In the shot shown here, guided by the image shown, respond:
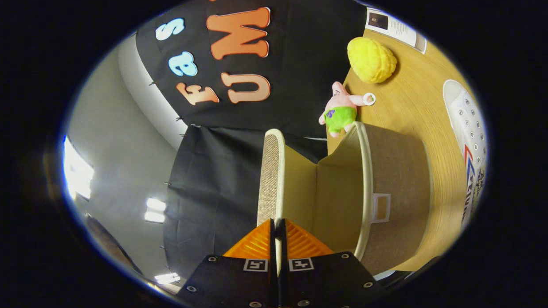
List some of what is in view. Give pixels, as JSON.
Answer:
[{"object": "small label window", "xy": [381, 208]}, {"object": "white lace-up shoe", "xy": [470, 140]}, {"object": "storage box lid", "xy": [269, 179]}, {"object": "wooden table", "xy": [414, 113]}]

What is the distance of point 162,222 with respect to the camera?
32.55 inches

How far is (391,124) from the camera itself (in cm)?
27.3

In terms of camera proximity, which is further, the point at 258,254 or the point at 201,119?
the point at 201,119

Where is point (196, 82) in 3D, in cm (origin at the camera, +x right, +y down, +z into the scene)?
(-55.3, -58.8, 80.9)

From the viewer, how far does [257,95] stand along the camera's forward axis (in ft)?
2.926

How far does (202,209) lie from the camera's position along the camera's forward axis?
91.7cm

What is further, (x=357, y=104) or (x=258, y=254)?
(x=357, y=104)

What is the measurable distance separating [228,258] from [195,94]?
122.1 cm

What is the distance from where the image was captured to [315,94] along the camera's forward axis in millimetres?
792

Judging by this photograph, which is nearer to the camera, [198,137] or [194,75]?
[194,75]

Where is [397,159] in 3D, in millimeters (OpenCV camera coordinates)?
(154, 6, 134)

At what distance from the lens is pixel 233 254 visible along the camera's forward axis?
71 millimetres

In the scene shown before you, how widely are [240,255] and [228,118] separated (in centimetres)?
125.3

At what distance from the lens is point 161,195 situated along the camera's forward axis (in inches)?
65.93

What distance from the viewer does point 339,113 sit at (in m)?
0.423

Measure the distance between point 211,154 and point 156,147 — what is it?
4.602ft

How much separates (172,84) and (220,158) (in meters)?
0.843
